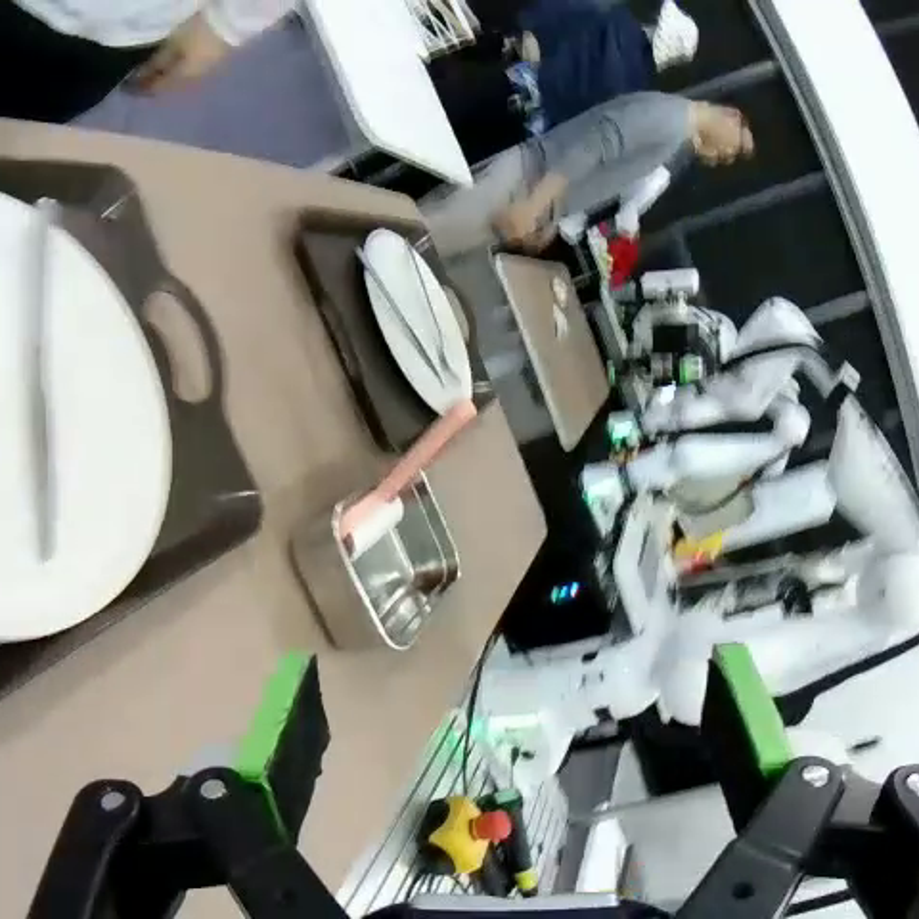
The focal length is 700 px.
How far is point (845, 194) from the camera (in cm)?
374.4
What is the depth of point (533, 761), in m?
1.036
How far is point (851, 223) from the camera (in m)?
3.820
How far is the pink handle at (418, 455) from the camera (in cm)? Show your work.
Physical size ≈ 14.0 cm
Endpoints: (340, 536), (470, 403)
Size in the image = √((470 − 340)² + (536 − 403)²) = 186 px
Depth = focal length × physical size ÷ size in the image = 700 × 14.0 ÷ 186 = 52.7 cm
